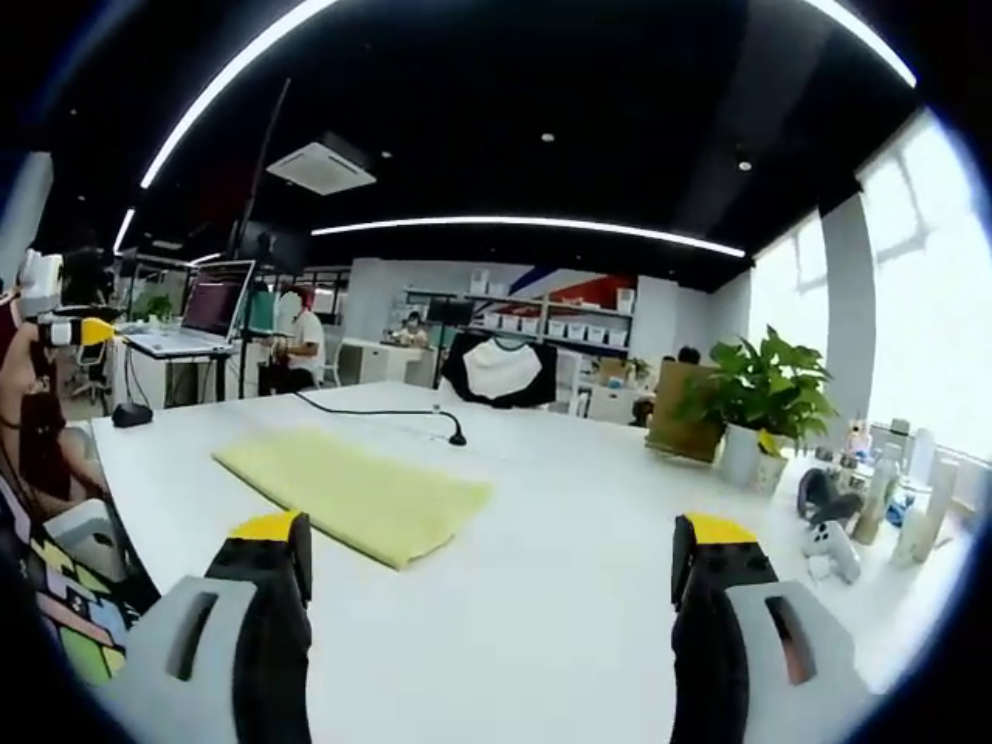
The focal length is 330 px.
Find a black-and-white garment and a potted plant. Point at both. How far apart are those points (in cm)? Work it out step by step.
Black-and-white garment: at (493, 372), depth: about 132.4 cm
Potted plant: at (766, 386), depth: about 50.7 cm
Offset in the image plane: about 57.1 cm
Depth offset = 132.4 - 50.7 = 81.7 cm
Total distance = sqrt(offset in the image plane^2 + depth offset^2) = sqrt(57.1^2 + 81.7^2) = 99.7 cm
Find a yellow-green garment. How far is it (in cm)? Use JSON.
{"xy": [394, 510], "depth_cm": 35.6}
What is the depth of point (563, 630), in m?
0.199
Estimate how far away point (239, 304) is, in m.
0.673
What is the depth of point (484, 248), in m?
5.520
